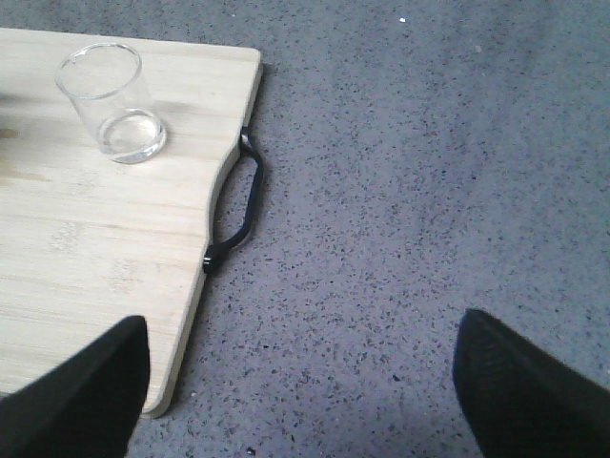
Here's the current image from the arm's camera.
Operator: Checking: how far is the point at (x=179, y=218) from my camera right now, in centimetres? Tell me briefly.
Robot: From the viewpoint of this photo, the point at (x=179, y=218) is 29 centimetres away.
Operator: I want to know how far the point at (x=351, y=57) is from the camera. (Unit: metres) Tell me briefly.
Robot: The depth of the point at (x=351, y=57) is 0.40 metres.
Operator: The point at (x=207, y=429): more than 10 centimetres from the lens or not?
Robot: Yes
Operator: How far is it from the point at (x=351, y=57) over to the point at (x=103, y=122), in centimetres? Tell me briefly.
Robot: The estimated distance from the point at (x=103, y=122) to the point at (x=351, y=57) is 21 centimetres.
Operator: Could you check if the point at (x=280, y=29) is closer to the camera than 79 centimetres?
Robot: Yes
